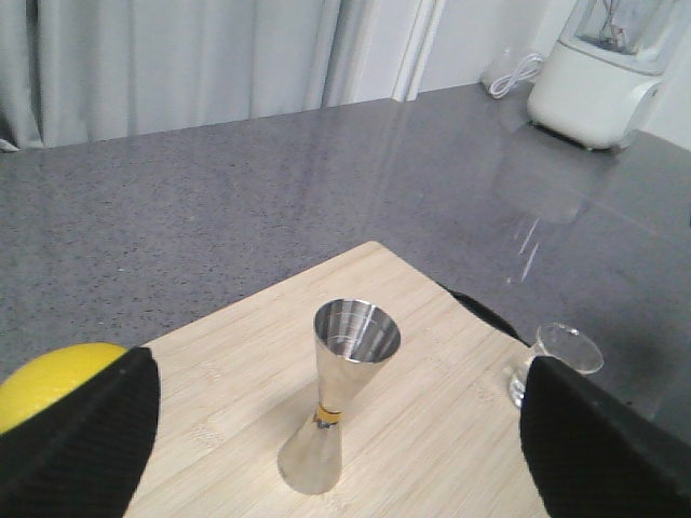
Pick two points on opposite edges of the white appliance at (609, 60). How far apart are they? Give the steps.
Real size ≈ 20.3 cm
Edges: (560, 36), (659, 84)
Size in the image = √((659 − 560)² + (84 − 36)²) = 110 px
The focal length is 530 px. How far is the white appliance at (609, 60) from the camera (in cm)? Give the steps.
Depth = focal length × real size ÷ size in the image = 530 × 20.3 ÷ 110 = 97.8 cm
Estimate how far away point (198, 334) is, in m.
0.398
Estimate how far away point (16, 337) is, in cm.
37.9
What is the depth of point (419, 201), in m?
0.713
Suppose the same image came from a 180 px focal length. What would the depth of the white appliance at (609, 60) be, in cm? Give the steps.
Depth = focal length × real size ÷ size in the image = 180 × 20.3 ÷ 110 = 33.2 cm
